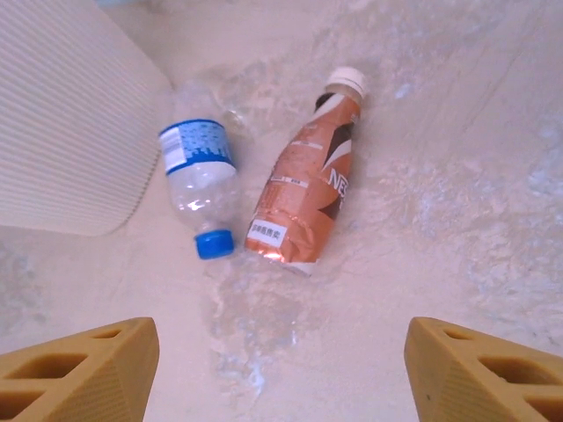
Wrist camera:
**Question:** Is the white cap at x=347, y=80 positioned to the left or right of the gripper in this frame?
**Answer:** From what I can see, right.

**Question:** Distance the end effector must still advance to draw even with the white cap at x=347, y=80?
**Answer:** About 22.1 cm.

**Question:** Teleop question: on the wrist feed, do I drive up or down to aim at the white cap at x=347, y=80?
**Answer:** Head up to aim at the white cap at x=347, y=80.

